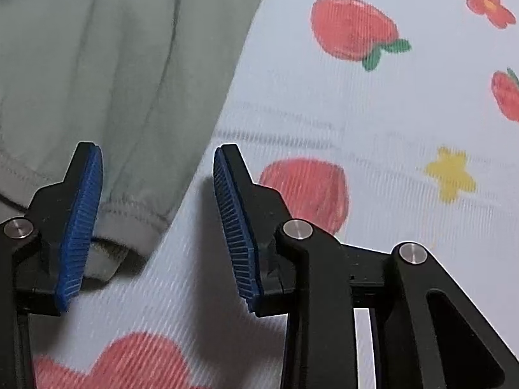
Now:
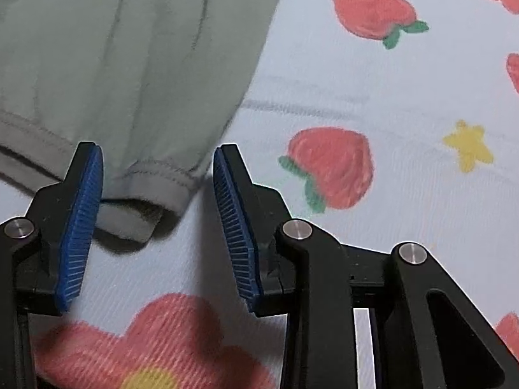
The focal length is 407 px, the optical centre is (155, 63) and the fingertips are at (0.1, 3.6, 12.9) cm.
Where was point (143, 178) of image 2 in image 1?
[107, 217]
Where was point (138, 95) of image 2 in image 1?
[105, 123]
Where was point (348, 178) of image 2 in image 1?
[321, 213]
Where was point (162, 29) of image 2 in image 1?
[130, 51]
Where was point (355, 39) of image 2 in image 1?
[333, 61]
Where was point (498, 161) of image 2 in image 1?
[481, 188]
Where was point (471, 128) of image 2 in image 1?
[454, 154]
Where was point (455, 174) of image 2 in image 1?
[436, 204]
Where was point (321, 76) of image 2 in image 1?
[296, 101]
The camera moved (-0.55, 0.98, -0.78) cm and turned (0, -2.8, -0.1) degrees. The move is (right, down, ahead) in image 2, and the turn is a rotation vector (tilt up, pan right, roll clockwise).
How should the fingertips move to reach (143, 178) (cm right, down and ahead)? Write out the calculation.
In image 1: (107, 217)
Lens distortion: too large to triangulate
Estimated depth ≈ 12.6 cm
Right of the camera = (x - centre x) × depth / focal length = (143 - 155) × 12.6 / 407 = -0.4 cm
Down from the camera = (y - centre y) × depth / focal length = (178 - 63) × 12.6 / 407 = 3.6 cm
Offset = (right, down, depth) - fingertips = (-0.4, 3.6, 12.6) - (0.1, 3.6, 12.9) = (-0.5, 0.0, -0.3) cm
Between the fingers? yes
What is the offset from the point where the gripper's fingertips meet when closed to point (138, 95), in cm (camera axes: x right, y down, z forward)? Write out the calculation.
In image 1: (105, 123)
Lens distortion: small
Corrected for the turn = (105, 123) rotated by (0, 2.8, 0.1) degrees = (125, 123)
Parallax in y = 123 - 95 = 28 px
Pixels from centre = 123 - 63 = 60 px
Depth = (focal length × move down - pixels from centre × move ahead) / parallax = (407 × 0.98 - 60 × (-0.78)) / 28 = (398.86 - (-46.8)) / 28 = 445.66 / 28 = 15.9 cm
Right of the camera = (x - centre x) × depth / focal length = (138 - 155) × 15.9 / 407 = -0.7 cm
Down from the camera = (y - centre y) × depth / focal length = (95 - 63) × 15.9 / 407 = 1.3 cm
Offset = (right, down, depth) - fingertips = (-0.7, 1.3, 15.9) - (0.1, 3.6, 12.9) = (-0.8, -2.3, 3.0) cm
Between the fingers? no
